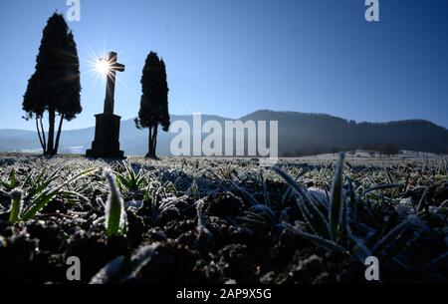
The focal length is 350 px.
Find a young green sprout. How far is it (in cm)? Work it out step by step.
Location: (114, 208)
Opposite edges: (110, 170), (116, 234)
Size in the image = √((116 - 110)² + (234 - 170)²) = 64 px
Actual size ≈ 5.0 cm
Distance from the camera = focal length × actual size / size in the image = 350 × 5.0 / 64 = 27.3 cm
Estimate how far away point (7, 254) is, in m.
0.264
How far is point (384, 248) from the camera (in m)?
0.268
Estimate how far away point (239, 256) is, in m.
0.273
